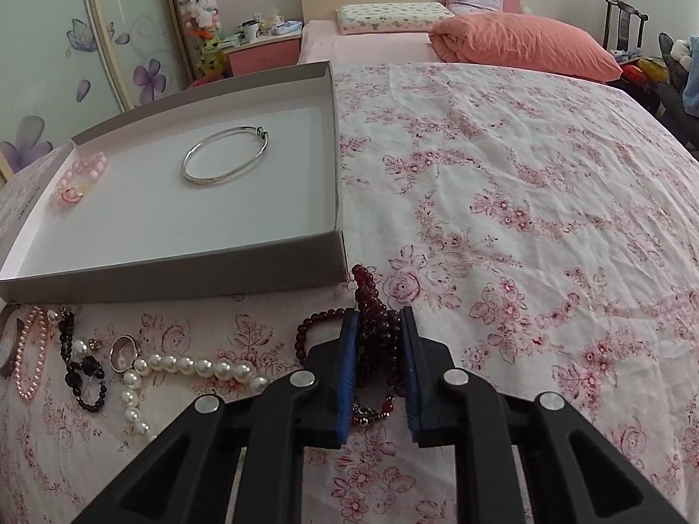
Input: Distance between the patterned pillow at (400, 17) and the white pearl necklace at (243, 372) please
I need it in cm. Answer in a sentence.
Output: distance from the patterned pillow at (400, 17) to the white pearl necklace at (243, 372) is roughly 176.0 cm
